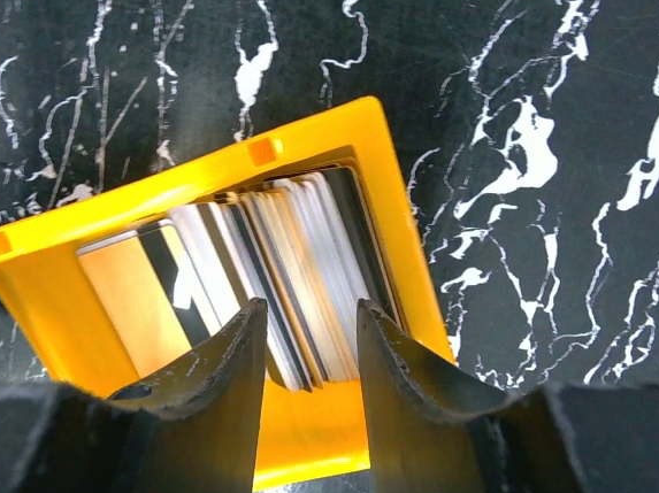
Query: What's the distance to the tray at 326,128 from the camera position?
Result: I'd say 12 cm.
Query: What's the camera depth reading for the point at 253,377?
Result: The camera is 11 cm from the point at 253,377.
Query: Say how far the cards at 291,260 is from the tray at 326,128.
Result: ~6 cm
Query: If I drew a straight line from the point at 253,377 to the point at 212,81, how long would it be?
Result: roughly 14 cm
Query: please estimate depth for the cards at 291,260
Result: The camera is 17 cm from the cards at 291,260.
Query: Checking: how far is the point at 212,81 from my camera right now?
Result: Estimated at 19 cm.
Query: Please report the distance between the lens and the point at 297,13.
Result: Depth: 19 cm.
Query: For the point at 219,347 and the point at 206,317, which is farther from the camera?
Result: The more distant is the point at 206,317.
